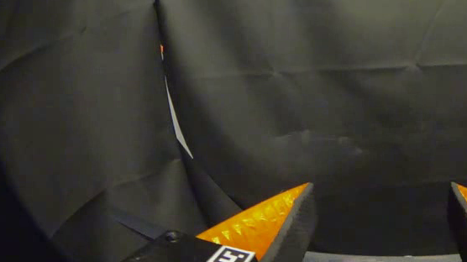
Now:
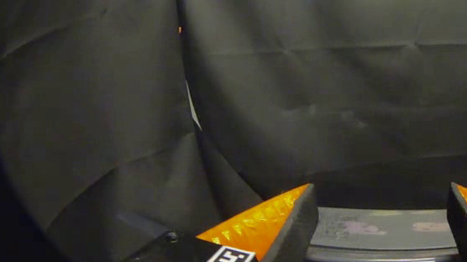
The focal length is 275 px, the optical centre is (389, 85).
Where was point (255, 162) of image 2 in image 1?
[247, 188]
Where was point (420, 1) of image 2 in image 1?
[423, 17]
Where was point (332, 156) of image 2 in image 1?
[327, 182]
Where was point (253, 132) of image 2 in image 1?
[243, 158]
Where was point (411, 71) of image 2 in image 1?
[412, 94]
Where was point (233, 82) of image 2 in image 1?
[220, 106]
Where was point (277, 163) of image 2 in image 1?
[270, 189]
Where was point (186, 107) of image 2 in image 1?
[171, 132]
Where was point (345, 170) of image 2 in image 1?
[342, 196]
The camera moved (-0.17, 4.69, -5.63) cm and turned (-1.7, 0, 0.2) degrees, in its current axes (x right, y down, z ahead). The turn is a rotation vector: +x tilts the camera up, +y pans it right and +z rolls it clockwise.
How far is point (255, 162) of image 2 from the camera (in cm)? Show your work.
Same point in image 1: (247, 188)
Lens distortion: too large to triangulate
Estimated depth ≈ 67.5 cm
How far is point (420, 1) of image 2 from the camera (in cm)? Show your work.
Same point in image 1: (423, 17)
Lens distortion: too large to triangulate
Estimated depth ≈ 67.7 cm
